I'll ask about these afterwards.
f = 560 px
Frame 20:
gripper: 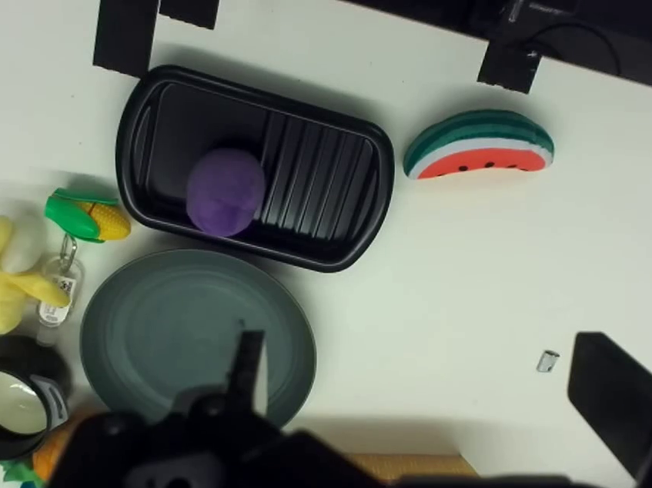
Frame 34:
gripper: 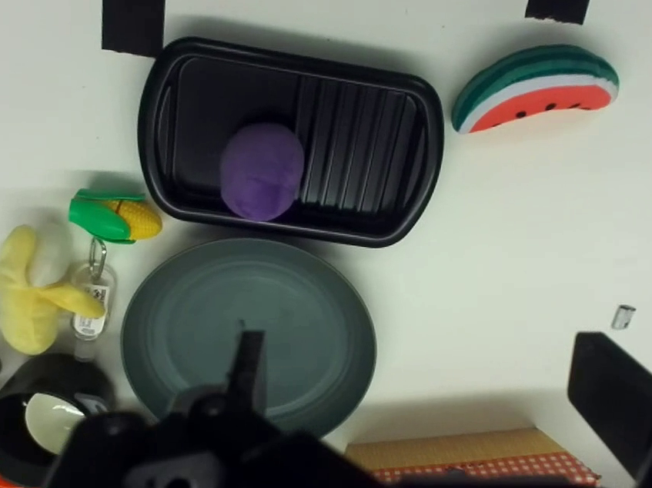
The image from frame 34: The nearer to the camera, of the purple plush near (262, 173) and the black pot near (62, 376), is the purple plush.
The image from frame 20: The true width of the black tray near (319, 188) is 15.0 centimeters.
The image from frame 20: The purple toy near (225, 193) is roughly 7.1 centimeters across.
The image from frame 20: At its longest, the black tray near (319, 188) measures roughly 26.0 centimeters.
